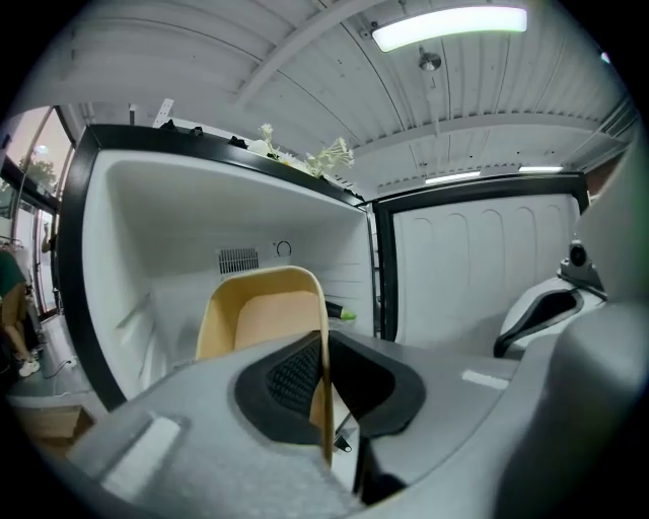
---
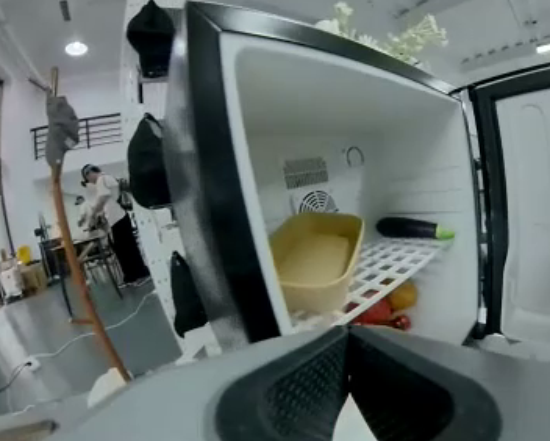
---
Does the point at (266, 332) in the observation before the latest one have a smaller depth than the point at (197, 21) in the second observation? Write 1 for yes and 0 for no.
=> 0
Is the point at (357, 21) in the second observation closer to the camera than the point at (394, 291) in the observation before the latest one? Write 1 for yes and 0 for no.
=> 0
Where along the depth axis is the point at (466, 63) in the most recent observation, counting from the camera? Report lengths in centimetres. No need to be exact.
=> 275
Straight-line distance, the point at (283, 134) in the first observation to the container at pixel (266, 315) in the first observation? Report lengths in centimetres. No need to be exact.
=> 247
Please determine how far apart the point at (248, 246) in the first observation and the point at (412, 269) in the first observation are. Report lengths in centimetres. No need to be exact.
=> 34
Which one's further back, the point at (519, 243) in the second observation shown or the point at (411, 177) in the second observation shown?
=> point at (411, 177) in the second observation shown
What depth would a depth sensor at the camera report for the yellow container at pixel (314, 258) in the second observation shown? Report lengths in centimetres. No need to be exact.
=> 31
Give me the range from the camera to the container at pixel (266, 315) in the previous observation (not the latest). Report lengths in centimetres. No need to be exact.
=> 15
